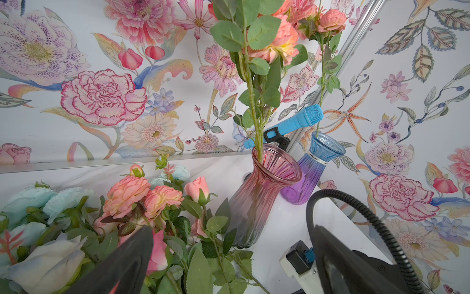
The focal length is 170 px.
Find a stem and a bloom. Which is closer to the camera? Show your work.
Stem: at (169, 274), depth ≈ 24.3 cm
Bloom: at (400, 195), depth ≈ 54.3 cm
Comparison: 24.3 < 54.3
Closer: stem
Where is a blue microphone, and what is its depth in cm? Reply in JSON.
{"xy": [309, 115], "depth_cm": 40.0}
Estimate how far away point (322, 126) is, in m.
0.749
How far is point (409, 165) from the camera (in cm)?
52.5
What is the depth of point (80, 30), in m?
0.295
